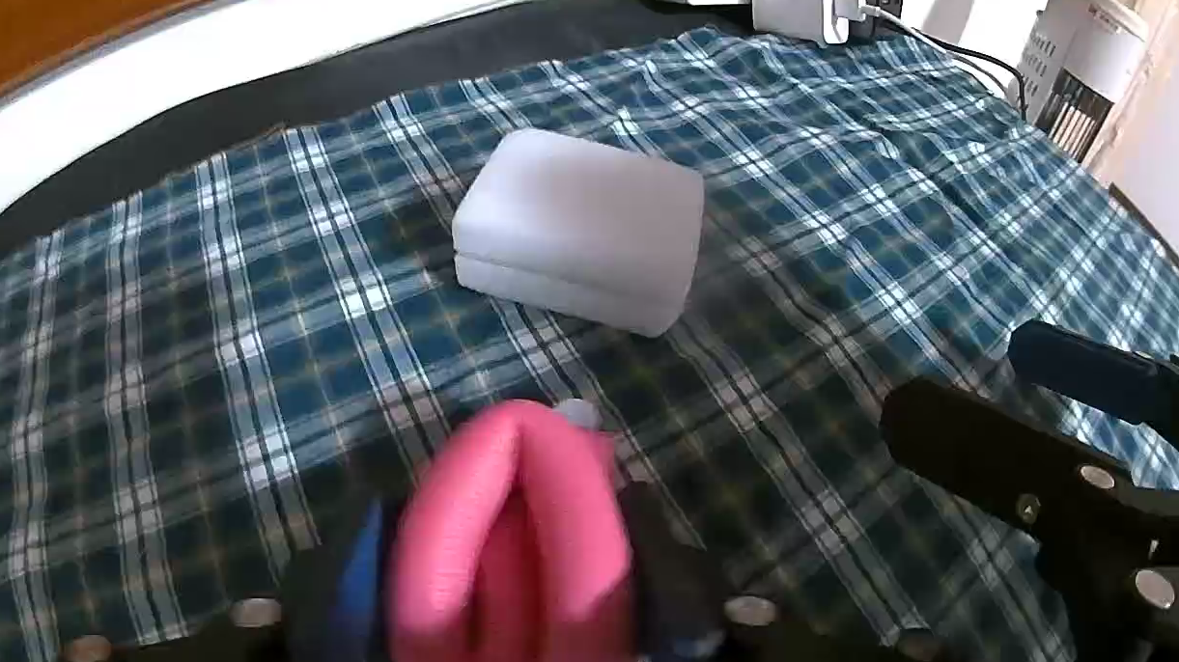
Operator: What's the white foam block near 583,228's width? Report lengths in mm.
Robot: about 60 millimetres
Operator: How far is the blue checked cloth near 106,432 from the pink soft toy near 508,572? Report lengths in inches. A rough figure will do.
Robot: about 5 inches
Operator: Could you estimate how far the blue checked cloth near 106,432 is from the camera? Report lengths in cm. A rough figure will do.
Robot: about 14 centimetres
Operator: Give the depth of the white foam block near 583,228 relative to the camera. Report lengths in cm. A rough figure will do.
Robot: about 14 centimetres
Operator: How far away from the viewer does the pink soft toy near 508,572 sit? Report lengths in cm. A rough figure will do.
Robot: about 10 centimetres
